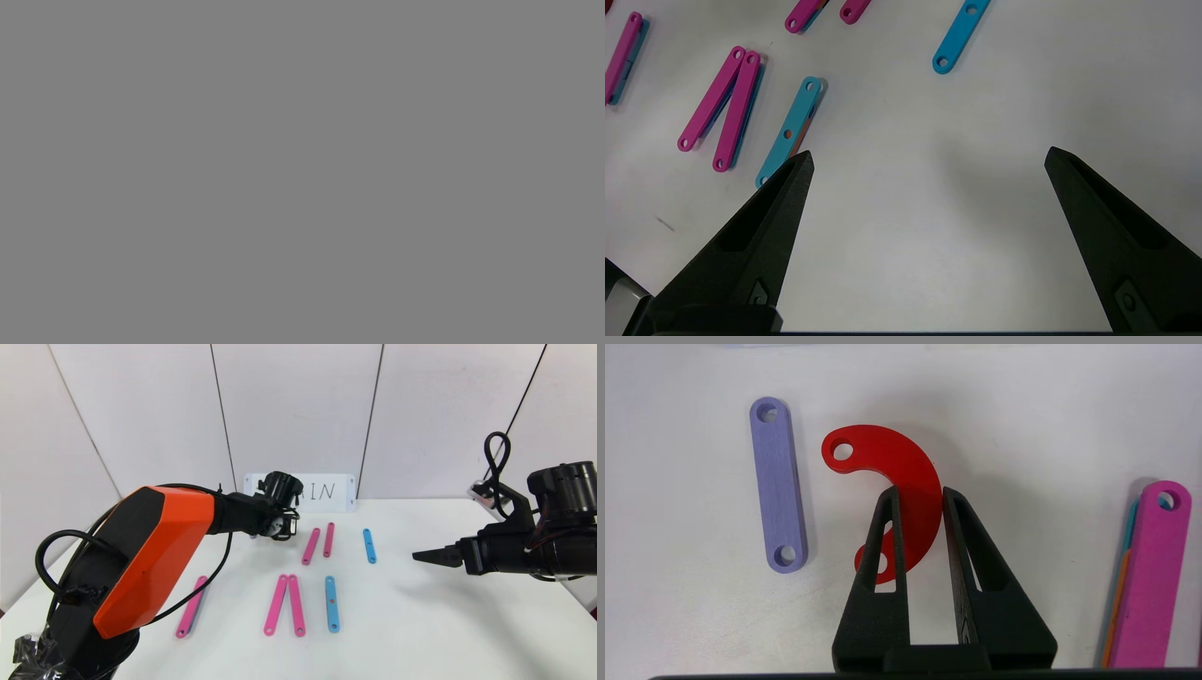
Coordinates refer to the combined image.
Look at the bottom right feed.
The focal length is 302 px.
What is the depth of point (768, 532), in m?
0.14
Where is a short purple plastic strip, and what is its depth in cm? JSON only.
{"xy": [778, 484], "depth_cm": 14.4}
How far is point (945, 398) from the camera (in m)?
0.15
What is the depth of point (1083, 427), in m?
0.15
